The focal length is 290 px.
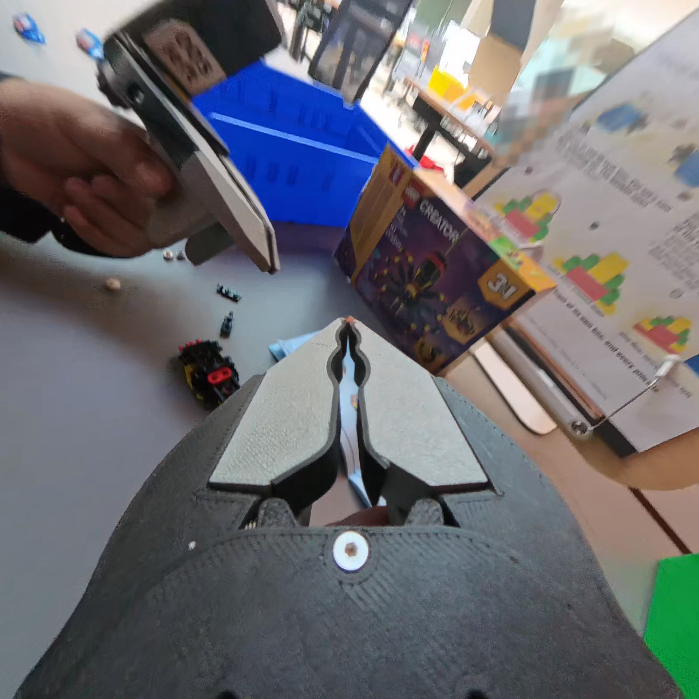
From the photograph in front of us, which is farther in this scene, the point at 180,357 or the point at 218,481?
the point at 180,357

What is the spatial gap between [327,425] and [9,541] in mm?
179

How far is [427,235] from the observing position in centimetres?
26.7

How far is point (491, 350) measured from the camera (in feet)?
1.309

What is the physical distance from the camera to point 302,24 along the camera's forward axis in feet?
8.951

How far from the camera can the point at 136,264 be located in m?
0.254

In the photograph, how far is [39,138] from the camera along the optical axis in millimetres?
167

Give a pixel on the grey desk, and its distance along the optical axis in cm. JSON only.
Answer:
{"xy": [75, 378], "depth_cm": 18.6}

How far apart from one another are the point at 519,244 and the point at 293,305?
24.2 centimetres

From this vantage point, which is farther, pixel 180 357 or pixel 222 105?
pixel 222 105

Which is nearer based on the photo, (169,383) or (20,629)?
(20,629)

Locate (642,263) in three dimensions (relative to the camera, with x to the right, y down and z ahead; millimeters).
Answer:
(257, -76, 257)

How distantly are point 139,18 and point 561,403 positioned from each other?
40.4 centimetres

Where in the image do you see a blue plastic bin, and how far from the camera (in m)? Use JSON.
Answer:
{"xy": [295, 151], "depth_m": 0.302}

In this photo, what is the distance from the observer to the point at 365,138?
1.564ft

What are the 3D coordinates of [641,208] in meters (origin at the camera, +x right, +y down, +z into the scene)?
(0.258, -0.125, 0.260)

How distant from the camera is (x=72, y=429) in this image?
171 millimetres

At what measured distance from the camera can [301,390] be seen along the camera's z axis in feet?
0.296

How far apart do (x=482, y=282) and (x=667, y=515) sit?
15.23 inches
